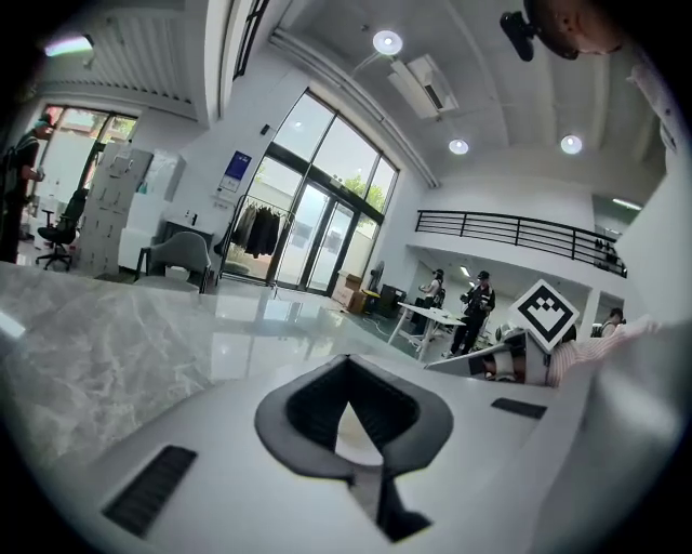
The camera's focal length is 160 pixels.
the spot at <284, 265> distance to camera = 3.4 metres.
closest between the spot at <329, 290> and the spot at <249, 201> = The spot at <249, 201>.
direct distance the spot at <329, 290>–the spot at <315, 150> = 3.3 metres.
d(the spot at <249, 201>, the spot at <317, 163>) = 1.7 metres.
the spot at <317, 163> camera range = 3.2 metres.
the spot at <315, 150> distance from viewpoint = 3.0 metres.
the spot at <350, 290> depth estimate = 3.7 metres.
